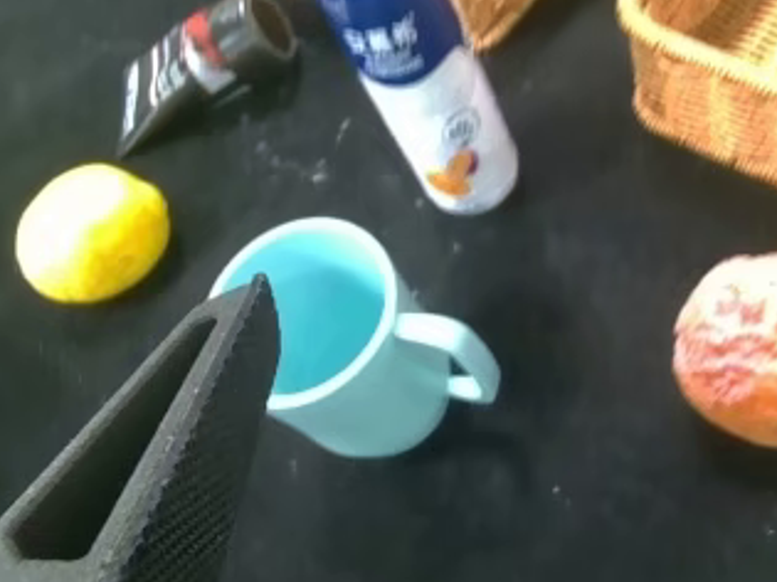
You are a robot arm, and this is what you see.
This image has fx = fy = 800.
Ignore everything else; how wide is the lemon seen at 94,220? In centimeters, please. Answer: 8.1
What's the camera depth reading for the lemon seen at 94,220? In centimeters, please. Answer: 41.6
